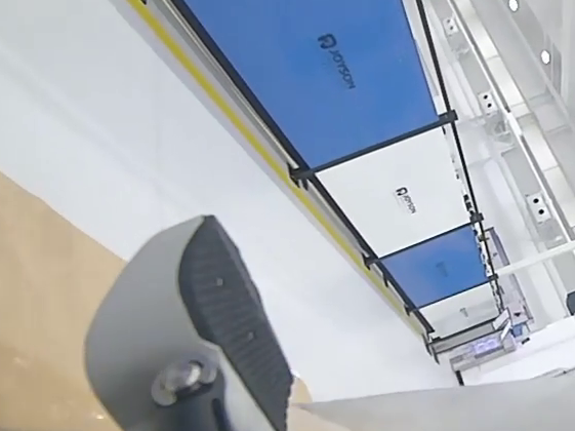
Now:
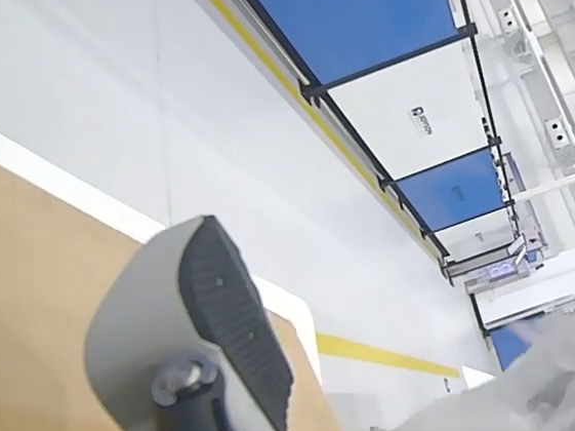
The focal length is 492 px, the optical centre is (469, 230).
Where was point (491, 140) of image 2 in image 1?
[473, 216]
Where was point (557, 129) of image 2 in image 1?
[538, 204]
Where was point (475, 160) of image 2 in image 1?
[458, 236]
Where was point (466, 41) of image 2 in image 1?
[447, 126]
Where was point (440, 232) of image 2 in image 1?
[424, 308]
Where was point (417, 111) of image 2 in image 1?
[401, 191]
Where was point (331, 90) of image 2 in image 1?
[319, 173]
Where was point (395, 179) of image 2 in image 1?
[379, 256]
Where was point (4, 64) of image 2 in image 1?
[17, 157]
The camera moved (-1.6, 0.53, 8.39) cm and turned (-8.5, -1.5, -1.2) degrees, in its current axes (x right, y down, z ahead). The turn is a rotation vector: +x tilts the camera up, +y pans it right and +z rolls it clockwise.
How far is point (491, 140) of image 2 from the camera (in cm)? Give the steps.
Match in image 1: (473, 216)
Lens distortion: small
Corrected for the turn = (473, 216) rotated by (8.5, 1.5, 1.2) degrees = (487, 142)
Parallax in x = 487 - 491 = -4 px, too small to triangulate
Estimated depth ≈ 378.2 cm
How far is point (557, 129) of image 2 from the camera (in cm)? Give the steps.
Match in image 1: (538, 204)
Lens distortion: small
Corrected for the turn = (538, 204) rotated by (8.5, 1.5, 1.2) degrees = (554, 131)
Parallax in x = 554 - 557 = -3 px, too small to triangulate
Estimated depth ≈ 700.2 cm
